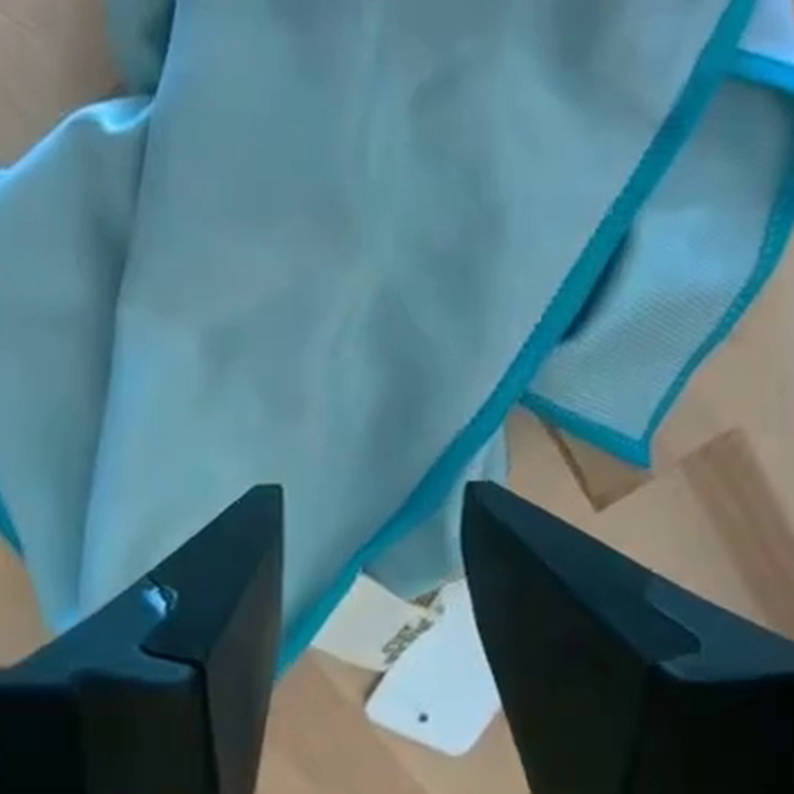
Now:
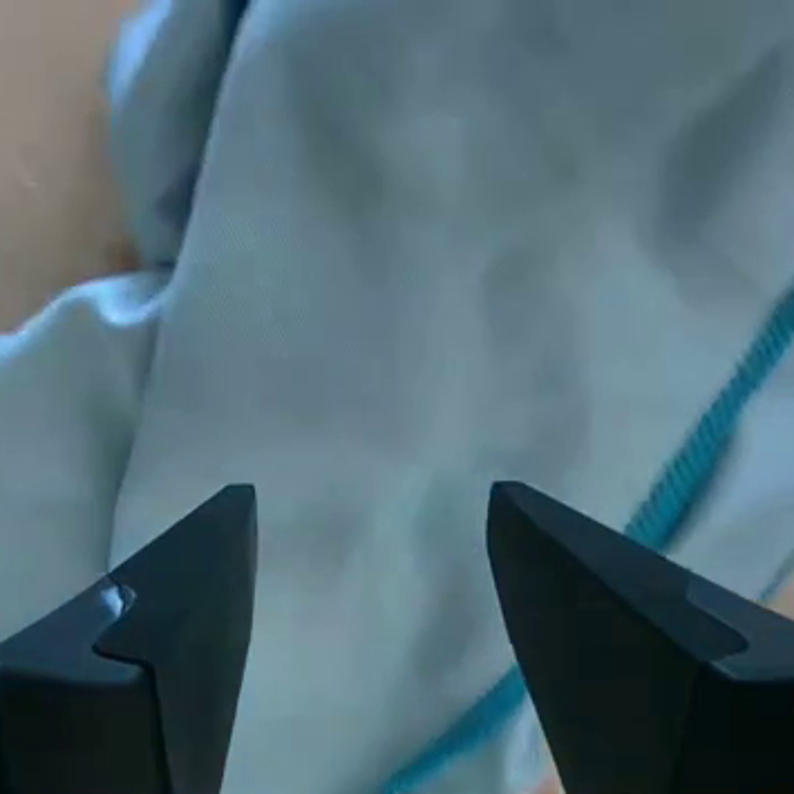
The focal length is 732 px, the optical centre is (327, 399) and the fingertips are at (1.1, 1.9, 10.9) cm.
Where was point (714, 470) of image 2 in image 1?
[614, 264]
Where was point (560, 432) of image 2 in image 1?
[479, 236]
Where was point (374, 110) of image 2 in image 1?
out of view
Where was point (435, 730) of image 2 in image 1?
[392, 505]
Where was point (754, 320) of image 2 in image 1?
[643, 139]
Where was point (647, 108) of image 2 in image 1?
out of view
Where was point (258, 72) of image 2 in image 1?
out of view
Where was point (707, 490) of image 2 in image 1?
[610, 281]
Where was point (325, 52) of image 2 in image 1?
out of view
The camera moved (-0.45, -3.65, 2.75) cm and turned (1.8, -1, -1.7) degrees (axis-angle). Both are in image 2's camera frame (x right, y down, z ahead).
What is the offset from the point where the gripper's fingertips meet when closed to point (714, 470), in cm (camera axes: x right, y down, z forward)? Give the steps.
Same point in image 1: (614, 264)
Lens distortion: small
With the camera's turn undone = (614, 264) rotated by (-1.8, 1, 1.7) degrees = (631, 296)
Shift in y = 296 - 470 = -174 px
Pixels from centre = 296 - 399 = -103 px
Depth = (focal length · move down - pixels from centre · move ahead) / shift = (732 · (-3.65) - (-103) · 2.75) / (-174) = (-2671.8 - (-283.25)) / (-174) = -2388.55 / (-174) = 13.7 cm
Right of the camera = (x - centre x) · depth / focal length = (714 - 327) · 13.7 / 732 = 7.2 cm
Down from the camera = (y - centre y) · depth / focal length = (470 - 399) · 13.7 / 732 = 1.3 cm
Offset = (right, down, depth) - fingertips = (7.2, 1.3, 13.7) - (1.1, 1.9, 10.9) = (6.1, -0.6, 2.8) cm
Between the fingers? no
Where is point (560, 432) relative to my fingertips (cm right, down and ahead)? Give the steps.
Same point in image 1: (479, 236)
Lens distortion: small
With the camera's turn undone = (479, 236) rotated by (-1.8, 1, 1.7) degrees = (496, 264)
Shift in y = 264 - 432 = -168 px
Pixels from centre = 264 - 399 = -135 px
Depth = (focal length · move down - pixels from centre · move ahead) / shift = (732 · (-3.65) - (-135) · 2.75) / (-168) = (-2671.8 - (-371.25)) / (-168) = -2300.55 / (-168) = 13.7 cm
Right of the camera = (x - centre x) · depth / focal length = (560 - 327) · 13.7 / 732 = 4.4 cm
Down from the camera = (y - centre y) · depth / focal length = (432 - 399) · 13.7 / 732 = 0.6 cm
Offset = (right, down, depth) - fingertips = (4.4, 0.6, 13.7) - (1.1, 1.9, 10.9) = (3.3, -1.3, 2.8) cm
Between the fingers? no
